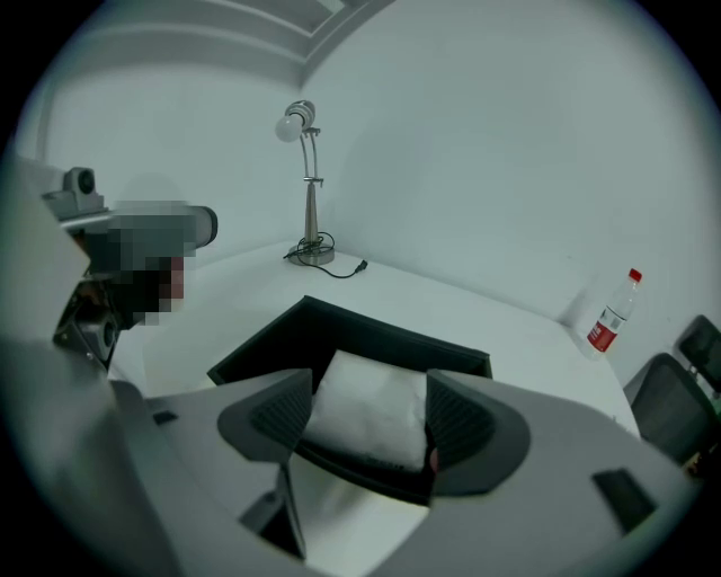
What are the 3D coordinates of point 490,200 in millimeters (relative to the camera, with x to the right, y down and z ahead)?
(313, -213, 334)

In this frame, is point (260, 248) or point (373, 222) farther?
point (260, 248)

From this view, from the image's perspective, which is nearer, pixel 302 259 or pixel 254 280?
pixel 254 280

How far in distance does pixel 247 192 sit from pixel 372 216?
0.488 meters

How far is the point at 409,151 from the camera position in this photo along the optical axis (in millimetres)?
392

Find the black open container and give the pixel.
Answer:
(338, 327)

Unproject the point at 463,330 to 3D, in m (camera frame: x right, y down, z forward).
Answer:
(0.193, 0.085, 0.295)

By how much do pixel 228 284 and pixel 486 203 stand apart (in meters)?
0.690

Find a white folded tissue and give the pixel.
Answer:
[366,407]

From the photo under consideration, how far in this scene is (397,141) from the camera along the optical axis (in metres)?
0.396

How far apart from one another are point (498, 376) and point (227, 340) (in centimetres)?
44.3

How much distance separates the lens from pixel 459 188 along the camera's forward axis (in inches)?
14.41

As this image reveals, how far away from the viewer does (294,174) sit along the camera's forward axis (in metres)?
0.646

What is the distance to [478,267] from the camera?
410 millimetres

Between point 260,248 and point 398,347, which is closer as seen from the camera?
point 398,347

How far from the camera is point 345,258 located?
0.579 m

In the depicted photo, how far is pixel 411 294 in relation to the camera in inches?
15.64

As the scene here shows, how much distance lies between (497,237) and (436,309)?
251 millimetres

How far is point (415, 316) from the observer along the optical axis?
0.328 metres
